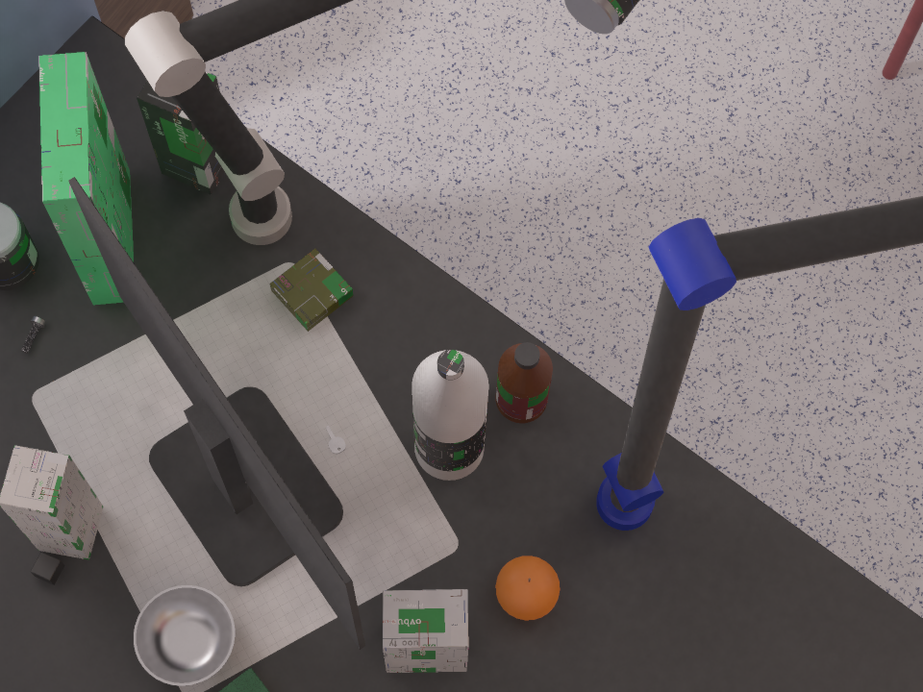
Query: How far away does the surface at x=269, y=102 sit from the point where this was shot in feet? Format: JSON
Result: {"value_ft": 10.7}
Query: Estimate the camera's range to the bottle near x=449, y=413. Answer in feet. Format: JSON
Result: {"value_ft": 6.6}
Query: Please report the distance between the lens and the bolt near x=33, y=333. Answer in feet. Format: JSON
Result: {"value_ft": 7.5}
